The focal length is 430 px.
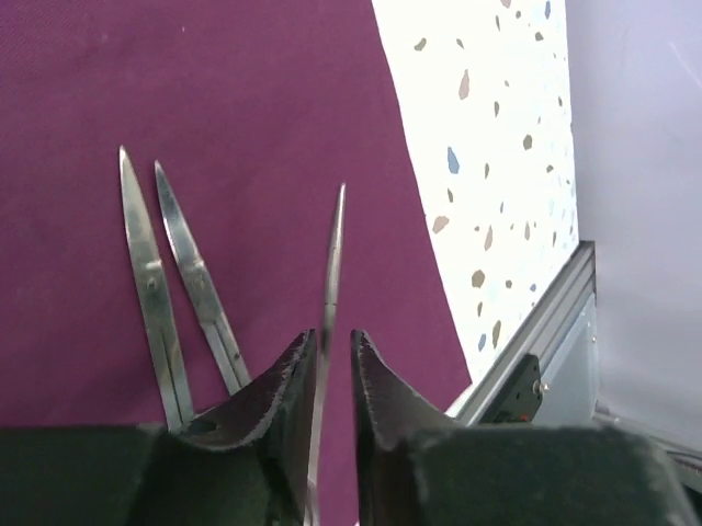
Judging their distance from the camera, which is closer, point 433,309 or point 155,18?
point 155,18

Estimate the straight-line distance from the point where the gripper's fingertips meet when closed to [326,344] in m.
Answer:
0.075

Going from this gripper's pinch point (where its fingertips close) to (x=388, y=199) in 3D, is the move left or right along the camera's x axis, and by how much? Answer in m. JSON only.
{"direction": "right", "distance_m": 0.026}

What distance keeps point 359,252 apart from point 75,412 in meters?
0.145

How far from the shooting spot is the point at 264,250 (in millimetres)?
190

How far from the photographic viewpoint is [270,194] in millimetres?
189

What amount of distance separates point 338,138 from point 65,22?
117 millimetres

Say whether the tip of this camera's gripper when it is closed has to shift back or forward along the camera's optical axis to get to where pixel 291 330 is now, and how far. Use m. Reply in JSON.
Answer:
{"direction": "forward", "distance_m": 0.058}

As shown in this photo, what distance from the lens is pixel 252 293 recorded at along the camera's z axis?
7.41 inches

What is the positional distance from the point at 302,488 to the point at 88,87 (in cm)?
13.6

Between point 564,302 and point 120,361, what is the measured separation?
0.475 m

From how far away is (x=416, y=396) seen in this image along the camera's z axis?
90mm

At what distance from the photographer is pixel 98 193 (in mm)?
140

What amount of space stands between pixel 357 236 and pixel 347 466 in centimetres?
13.4

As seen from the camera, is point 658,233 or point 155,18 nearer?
point 155,18

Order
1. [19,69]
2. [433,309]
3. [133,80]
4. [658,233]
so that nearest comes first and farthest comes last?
1. [19,69]
2. [133,80]
3. [433,309]
4. [658,233]

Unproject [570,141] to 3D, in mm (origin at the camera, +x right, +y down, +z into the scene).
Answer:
(227, -133, 452)

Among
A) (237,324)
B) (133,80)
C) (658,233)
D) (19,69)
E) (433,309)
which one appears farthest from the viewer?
(658,233)

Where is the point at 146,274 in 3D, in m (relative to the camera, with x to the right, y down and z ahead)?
(-0.077, 0.003, 0.154)

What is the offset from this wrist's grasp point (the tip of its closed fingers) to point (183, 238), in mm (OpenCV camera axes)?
(-58, -35, 14)

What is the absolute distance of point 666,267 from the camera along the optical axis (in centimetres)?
50.2

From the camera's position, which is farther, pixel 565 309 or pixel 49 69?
pixel 565 309

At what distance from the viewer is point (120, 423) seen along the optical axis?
6.25 inches

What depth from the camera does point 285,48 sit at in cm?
18.6

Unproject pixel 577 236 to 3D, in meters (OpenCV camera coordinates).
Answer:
(0.261, -0.036, 0.506)

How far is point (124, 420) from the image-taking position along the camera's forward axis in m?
0.155

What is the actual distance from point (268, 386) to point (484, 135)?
283 mm
